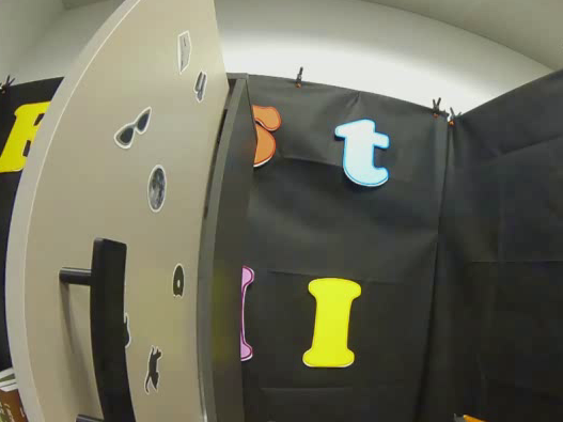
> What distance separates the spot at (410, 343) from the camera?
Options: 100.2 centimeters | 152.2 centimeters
100.2 centimeters
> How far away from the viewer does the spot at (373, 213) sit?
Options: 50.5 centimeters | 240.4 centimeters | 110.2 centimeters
110.2 centimeters
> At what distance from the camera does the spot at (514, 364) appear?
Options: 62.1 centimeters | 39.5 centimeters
62.1 centimeters
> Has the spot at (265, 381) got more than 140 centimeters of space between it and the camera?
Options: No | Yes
No
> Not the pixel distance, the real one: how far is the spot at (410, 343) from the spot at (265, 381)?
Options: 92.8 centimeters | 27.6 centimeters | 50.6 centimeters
50.6 centimeters
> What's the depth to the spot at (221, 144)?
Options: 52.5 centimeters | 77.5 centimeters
52.5 centimeters
